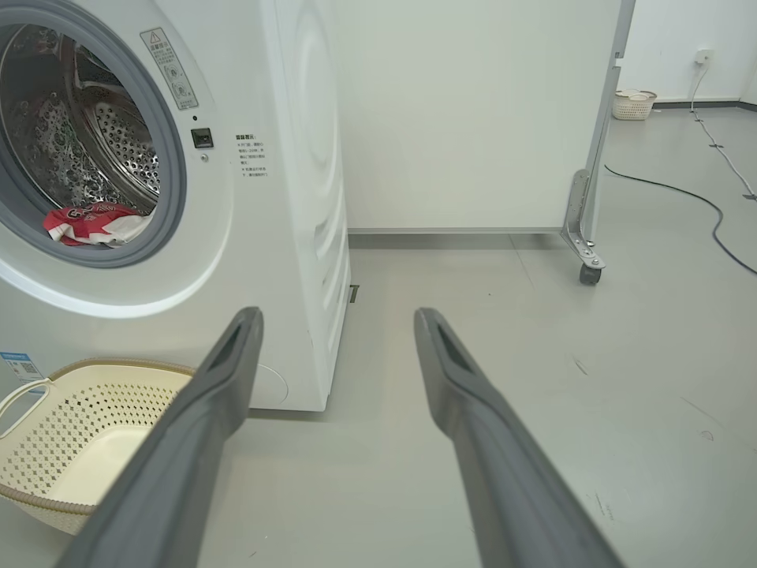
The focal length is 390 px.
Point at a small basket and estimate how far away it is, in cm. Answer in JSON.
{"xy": [51, 462], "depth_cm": 58.5}
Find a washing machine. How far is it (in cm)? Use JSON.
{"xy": [16, 109], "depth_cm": 53.5}
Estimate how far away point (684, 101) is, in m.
2.30
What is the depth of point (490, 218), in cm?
98.4
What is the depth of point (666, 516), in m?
0.45
